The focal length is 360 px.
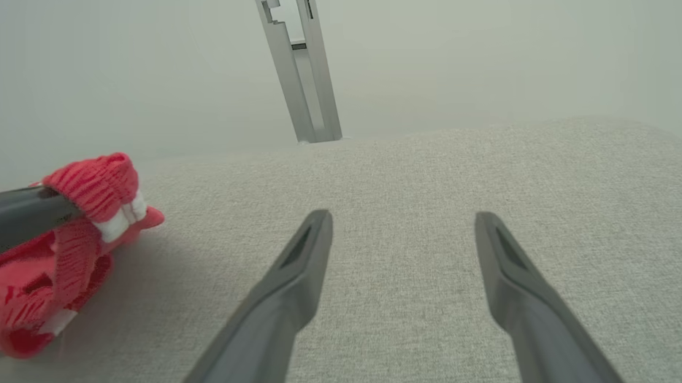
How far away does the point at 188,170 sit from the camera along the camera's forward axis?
1.403ft

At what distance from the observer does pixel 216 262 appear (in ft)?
0.90

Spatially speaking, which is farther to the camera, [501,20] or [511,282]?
[501,20]

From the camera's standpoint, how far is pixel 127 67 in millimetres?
720

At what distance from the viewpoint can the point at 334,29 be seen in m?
0.64

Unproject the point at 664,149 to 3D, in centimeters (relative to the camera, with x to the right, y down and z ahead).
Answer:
(31.9, -4.1, 31.2)

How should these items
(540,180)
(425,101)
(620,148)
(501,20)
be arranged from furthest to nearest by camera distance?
(425,101)
(501,20)
(620,148)
(540,180)

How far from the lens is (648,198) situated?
0.25 m

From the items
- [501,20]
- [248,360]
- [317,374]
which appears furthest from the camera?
[501,20]

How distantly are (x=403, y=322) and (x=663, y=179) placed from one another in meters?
0.26

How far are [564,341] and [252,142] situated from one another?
76.7 cm

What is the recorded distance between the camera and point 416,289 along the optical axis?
21.9 centimetres

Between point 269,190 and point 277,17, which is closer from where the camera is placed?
point 269,190

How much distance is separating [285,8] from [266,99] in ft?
0.57

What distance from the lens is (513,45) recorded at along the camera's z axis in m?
0.62

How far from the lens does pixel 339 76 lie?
2.251 feet

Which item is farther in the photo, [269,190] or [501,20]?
[501,20]

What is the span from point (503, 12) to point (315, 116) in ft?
1.32

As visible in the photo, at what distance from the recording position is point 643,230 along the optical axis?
0.22 meters

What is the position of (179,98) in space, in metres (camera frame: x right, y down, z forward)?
(-0.311, -0.182, 0.745)

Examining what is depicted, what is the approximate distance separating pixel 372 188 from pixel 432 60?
0.43 metres

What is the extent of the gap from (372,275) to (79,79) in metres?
0.77

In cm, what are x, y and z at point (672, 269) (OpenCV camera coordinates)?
(20.3, 4.9, 19.3)
